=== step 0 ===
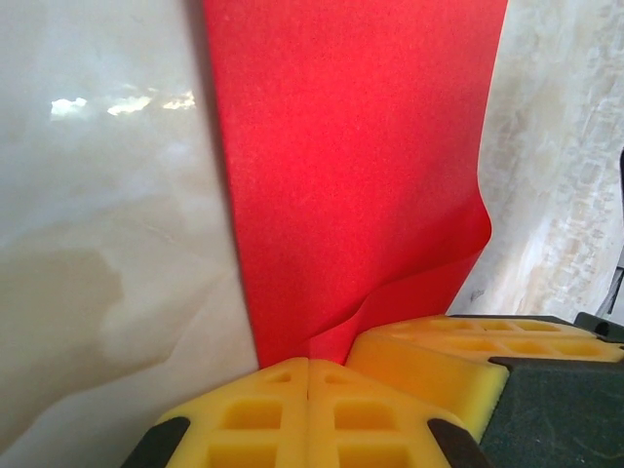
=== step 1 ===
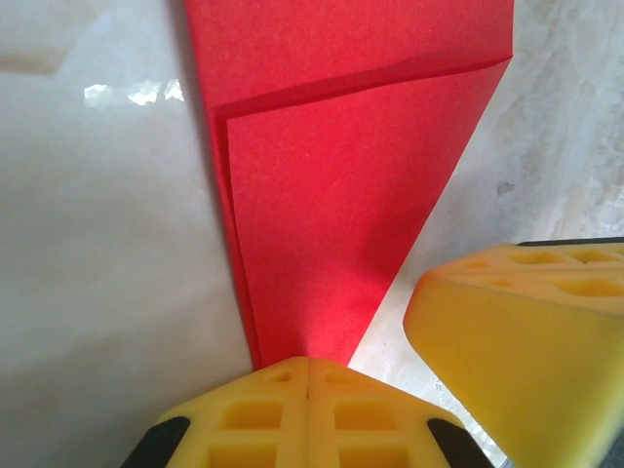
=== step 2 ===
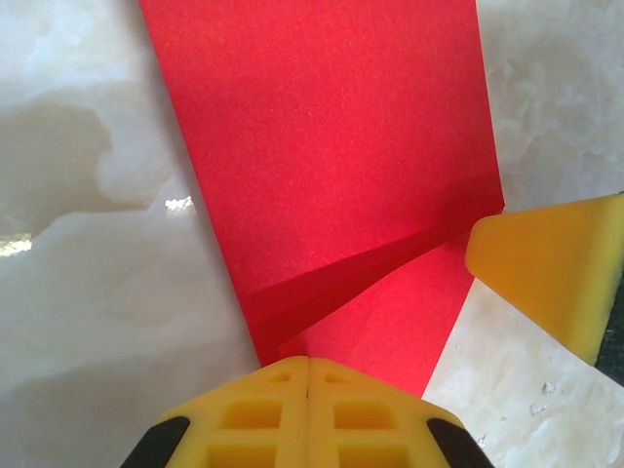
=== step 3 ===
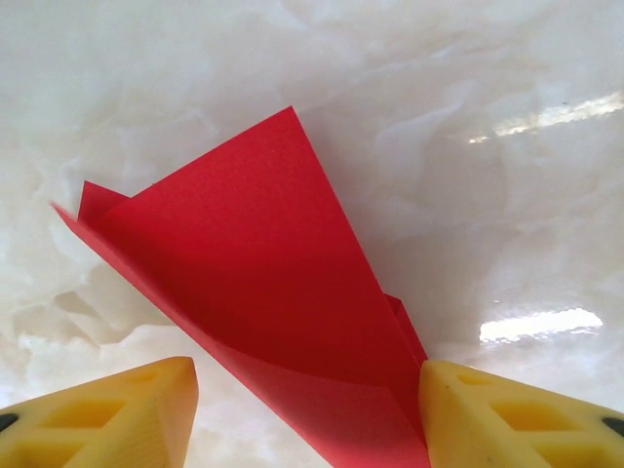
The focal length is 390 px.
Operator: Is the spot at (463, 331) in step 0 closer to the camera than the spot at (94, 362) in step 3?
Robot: yes
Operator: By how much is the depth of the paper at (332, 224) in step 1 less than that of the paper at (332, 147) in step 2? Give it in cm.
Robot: 2.6
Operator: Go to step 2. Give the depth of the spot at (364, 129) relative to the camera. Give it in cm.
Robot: 11.6
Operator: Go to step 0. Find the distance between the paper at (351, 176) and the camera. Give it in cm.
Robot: 8.6
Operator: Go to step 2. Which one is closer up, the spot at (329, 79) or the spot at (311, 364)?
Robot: spot at (311, 364)
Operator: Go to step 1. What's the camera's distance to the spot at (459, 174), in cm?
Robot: 11.6
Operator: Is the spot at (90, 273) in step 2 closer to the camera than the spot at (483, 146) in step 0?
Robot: yes
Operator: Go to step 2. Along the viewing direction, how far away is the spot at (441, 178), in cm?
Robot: 13.3
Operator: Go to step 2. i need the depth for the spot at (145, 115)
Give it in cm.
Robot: 8.9
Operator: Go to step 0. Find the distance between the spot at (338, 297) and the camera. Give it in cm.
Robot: 9.4
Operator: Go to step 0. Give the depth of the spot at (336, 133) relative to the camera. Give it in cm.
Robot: 7.9
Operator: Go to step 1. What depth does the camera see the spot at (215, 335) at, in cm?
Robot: 7.5
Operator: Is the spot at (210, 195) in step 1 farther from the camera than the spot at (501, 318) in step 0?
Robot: no
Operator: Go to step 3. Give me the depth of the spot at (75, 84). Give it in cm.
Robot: 10.2
